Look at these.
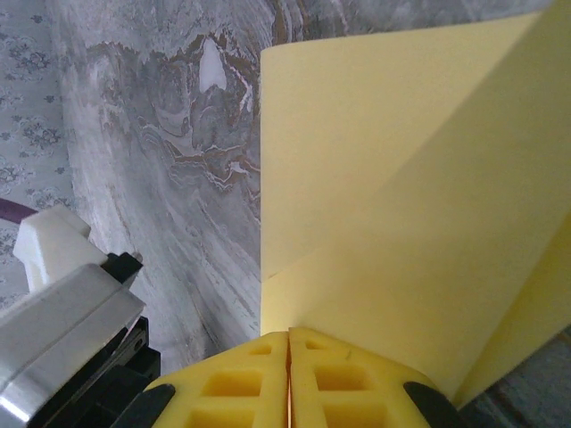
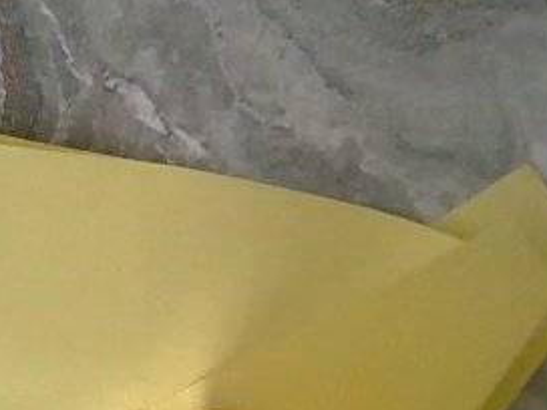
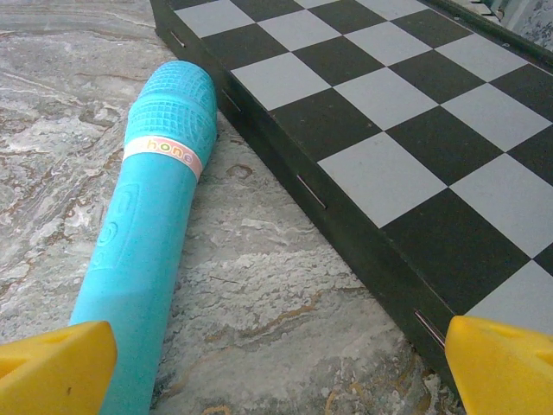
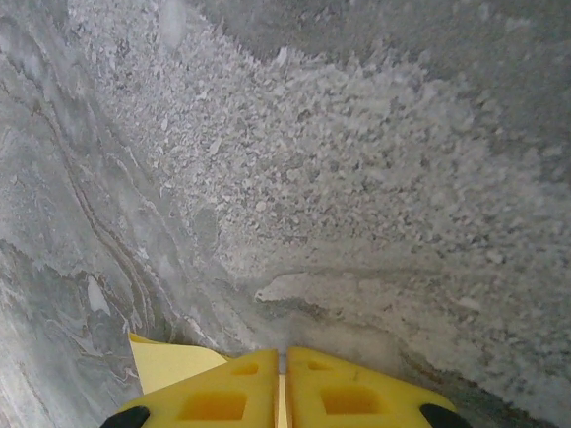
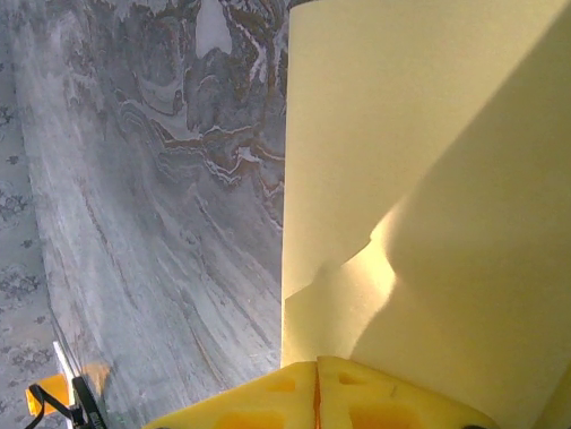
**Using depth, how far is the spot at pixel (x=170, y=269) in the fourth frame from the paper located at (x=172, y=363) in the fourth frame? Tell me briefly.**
0.034 m or so.

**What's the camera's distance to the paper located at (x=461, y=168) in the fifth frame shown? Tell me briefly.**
0.065 m, roughly.

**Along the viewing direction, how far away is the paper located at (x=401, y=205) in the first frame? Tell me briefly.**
Roughly 0.065 m from the viewpoint.

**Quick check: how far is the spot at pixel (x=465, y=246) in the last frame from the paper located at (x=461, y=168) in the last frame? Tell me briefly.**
Just about 0.012 m.

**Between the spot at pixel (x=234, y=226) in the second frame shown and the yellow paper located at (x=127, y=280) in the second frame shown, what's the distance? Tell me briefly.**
Roughly 0.019 m in a straight line.

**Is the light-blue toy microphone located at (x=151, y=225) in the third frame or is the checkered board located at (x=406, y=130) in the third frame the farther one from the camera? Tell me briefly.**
The more distant is the checkered board.

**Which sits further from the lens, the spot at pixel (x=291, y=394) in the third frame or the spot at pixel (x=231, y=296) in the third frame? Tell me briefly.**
The more distant is the spot at pixel (x=231, y=296) in the third frame.

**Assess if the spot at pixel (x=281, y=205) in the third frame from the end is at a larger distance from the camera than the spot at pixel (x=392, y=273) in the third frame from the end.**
Yes

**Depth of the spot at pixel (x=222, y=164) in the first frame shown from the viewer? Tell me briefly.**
Estimated at 0.126 m.

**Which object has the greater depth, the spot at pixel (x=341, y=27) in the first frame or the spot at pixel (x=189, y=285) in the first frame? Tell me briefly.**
The more distant is the spot at pixel (x=189, y=285) in the first frame.

